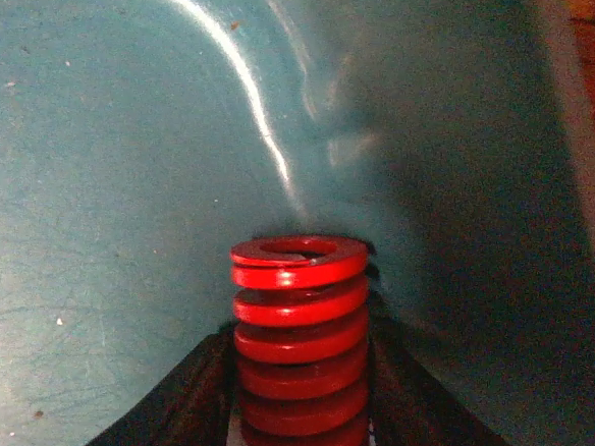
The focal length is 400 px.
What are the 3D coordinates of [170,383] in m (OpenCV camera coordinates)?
(-0.022, 0.027, 0.068)

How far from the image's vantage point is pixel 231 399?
3.59 inches

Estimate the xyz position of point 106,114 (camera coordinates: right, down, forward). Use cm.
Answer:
(-3.9, -2.2, 8.0)

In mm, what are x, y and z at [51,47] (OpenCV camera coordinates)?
(-48, -34, 75)

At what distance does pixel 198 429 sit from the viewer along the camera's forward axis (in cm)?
6.7

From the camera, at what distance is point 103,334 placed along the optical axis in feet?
0.281

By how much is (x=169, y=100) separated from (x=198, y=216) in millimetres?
26

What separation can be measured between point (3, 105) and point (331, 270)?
0.070 metres

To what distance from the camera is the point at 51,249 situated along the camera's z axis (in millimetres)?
80

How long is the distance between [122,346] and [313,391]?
4.4 centimetres

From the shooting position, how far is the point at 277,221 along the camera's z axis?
9.4 cm

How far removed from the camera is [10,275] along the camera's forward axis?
78mm

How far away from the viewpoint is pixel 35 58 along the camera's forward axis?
0.075 meters

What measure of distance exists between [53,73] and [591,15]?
97 mm

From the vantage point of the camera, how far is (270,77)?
3.28 inches

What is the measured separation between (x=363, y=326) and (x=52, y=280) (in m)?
0.064

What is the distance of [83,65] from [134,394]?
0.234ft

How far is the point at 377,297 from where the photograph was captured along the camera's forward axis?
8.5cm
